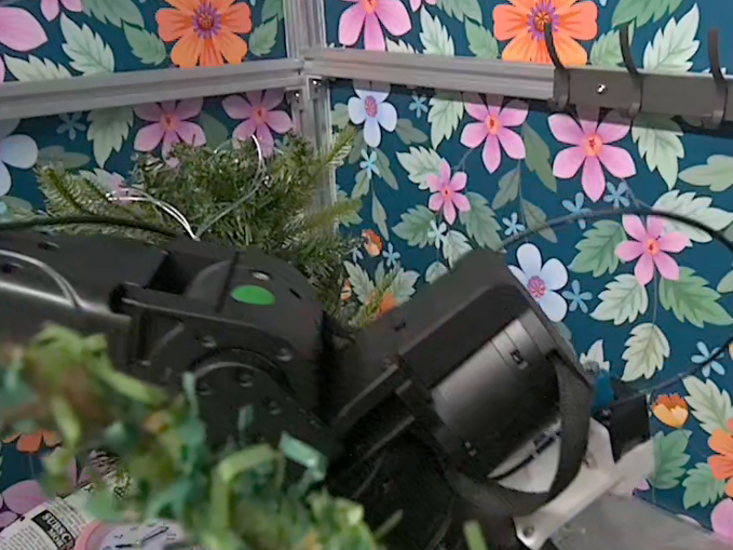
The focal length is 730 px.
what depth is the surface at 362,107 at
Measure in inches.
36.6 inches.

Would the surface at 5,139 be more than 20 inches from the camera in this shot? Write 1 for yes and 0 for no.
1

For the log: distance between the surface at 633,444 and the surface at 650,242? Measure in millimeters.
380 millimeters.

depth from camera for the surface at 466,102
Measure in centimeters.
80.7 centimeters.

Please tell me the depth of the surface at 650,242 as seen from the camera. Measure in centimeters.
68.4 centimeters.

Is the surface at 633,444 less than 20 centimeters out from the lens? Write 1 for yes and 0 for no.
0

